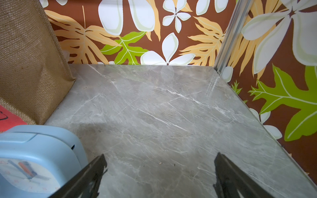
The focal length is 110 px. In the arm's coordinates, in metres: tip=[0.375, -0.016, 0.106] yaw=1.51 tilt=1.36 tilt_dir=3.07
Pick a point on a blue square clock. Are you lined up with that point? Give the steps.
Blue square clock: pixel (34, 154)
Spot straight below the gripper: (155, 195)
Error right in the picture ≈ -0.112 m
Error up in the picture ≈ 0.004 m
Picture right, in the arm's axes = (cos(yaw), sin(yaw)) = (cos(1.51), sin(1.51)) = (0.061, 0.998)
Picture up, in the arm's axes = (-sin(yaw), cos(yaw)) = (-0.998, 0.061)
Move = error right × picture right + error up × picture up = -0.112 × (0.061, 0.998) + 0.004 × (-0.998, 0.061) = (-0.011, -0.112) m
New position = tip + move = (0.375, -0.016) + (-0.011, -0.112) = (0.364, -0.128) m
Length of the move = √((-0.011)² + (-0.112)²) = 0.113 m
Lined up (within 0.02 m)? 0.113 ≥ 0.02, so no
